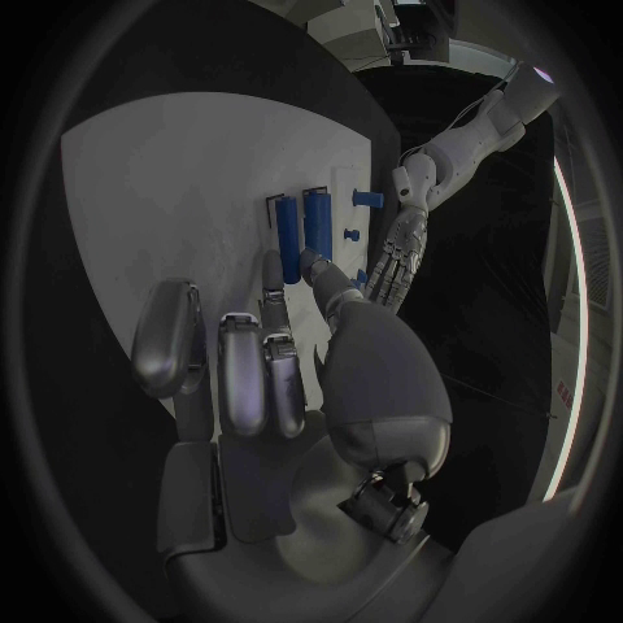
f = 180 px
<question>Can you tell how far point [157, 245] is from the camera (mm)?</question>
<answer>Approx. 77 mm.</answer>
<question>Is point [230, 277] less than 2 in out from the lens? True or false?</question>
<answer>False.</answer>
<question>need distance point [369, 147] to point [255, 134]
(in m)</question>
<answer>Approx. 0.267 m.</answer>
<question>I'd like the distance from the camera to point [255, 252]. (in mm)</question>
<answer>Approx. 135 mm.</answer>
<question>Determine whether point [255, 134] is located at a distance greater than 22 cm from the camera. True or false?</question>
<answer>False.</answer>
